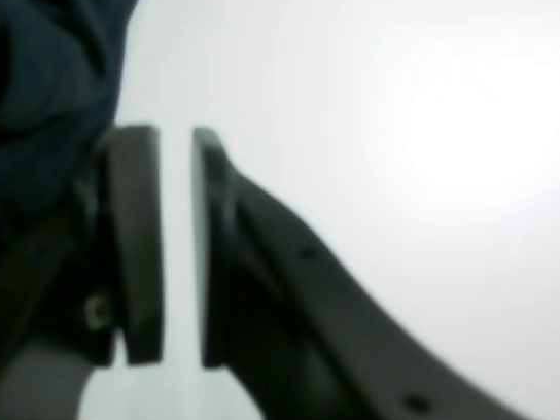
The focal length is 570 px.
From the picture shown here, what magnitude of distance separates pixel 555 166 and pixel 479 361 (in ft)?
0.22

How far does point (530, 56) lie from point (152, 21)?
4.83 inches

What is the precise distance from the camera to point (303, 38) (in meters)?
0.18

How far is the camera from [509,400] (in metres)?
0.19

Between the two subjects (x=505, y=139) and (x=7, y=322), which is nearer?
(x=7, y=322)

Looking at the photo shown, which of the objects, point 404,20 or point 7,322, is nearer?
point 7,322

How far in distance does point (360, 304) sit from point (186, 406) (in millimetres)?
110

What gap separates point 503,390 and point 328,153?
9.3 cm

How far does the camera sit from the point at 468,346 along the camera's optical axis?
191mm

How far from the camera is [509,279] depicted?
0.20 m

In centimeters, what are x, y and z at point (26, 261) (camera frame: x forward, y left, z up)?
(7.7, 3.7, -0.8)

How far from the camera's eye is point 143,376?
16.3cm

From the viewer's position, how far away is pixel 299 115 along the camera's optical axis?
0.18 metres

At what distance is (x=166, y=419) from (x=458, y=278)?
3.97 inches

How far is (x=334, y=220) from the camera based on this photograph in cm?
18.1

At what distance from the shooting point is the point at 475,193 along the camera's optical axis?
0.19 metres

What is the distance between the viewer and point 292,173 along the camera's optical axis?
17.8 centimetres

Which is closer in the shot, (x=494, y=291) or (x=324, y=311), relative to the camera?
(x=324, y=311)

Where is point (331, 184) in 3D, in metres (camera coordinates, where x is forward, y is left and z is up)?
(0.181, -0.015, 0.008)

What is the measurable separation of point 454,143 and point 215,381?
0.347 ft

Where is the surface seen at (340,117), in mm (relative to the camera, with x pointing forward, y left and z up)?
(182, -17, 29)
